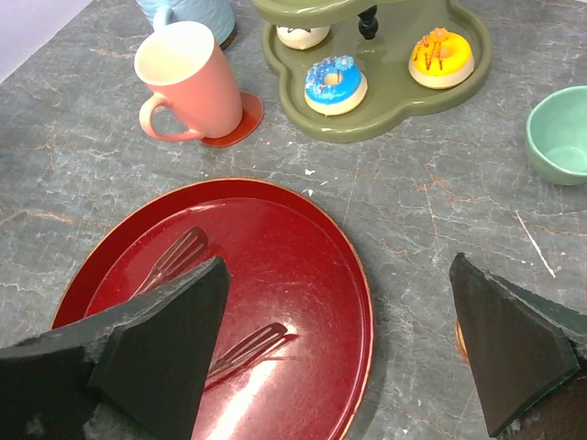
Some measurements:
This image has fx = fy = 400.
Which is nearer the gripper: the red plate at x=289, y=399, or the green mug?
the red plate

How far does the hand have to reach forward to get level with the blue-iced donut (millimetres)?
308mm

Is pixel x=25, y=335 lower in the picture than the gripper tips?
yes

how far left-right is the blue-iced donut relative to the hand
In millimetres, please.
left by 7mm

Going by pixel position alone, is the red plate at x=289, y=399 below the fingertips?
yes

